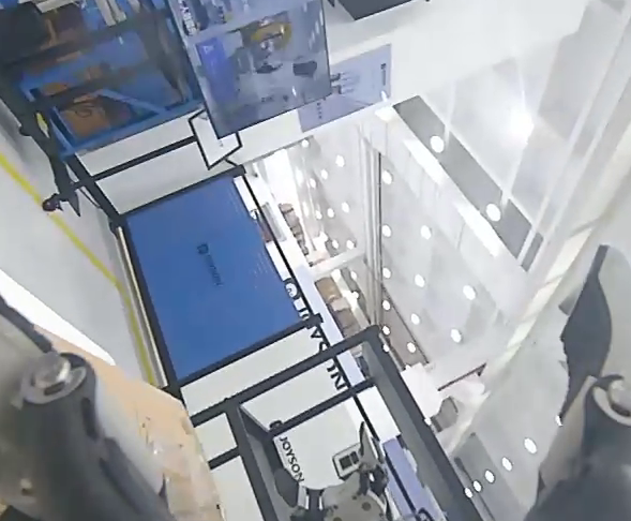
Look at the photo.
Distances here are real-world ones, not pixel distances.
Point (601,78) and point (450,4) are 173 cm apart.
The segment joining point (543,282) and point (25,159) has a length of 492 cm.
The 3D distance between point (144,138) and point (604,210) comes to 467 cm.
Point (543,282) sits 547 cm from the camera.
The depth of point (144,138) is 365 cm.
